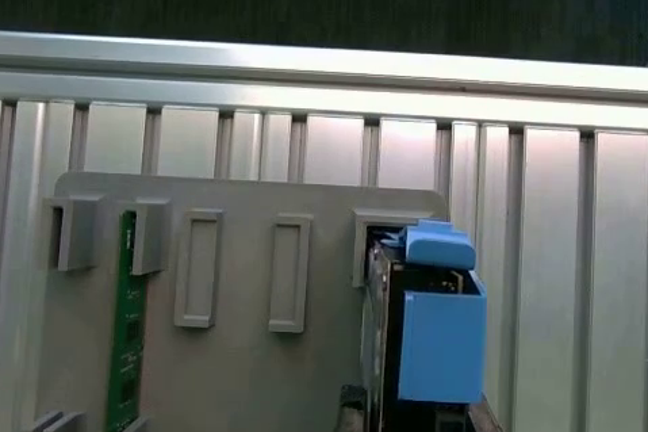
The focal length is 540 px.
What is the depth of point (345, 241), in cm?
27.8
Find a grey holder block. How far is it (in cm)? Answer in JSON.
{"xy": [290, 268], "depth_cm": 27.0}
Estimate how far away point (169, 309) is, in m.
0.274
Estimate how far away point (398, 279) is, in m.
0.134
